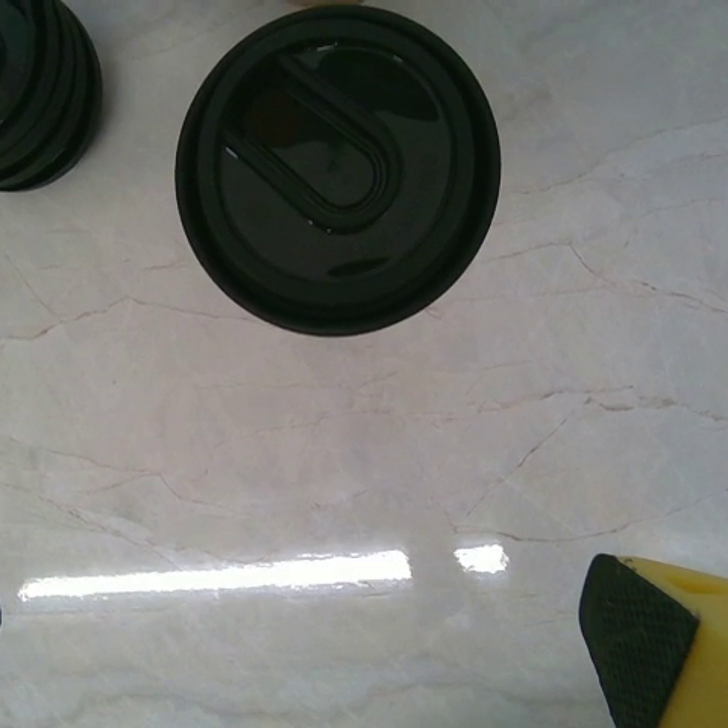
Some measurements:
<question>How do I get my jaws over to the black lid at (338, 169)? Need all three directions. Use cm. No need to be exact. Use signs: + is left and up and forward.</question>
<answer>(-1, 5, 9)</answer>
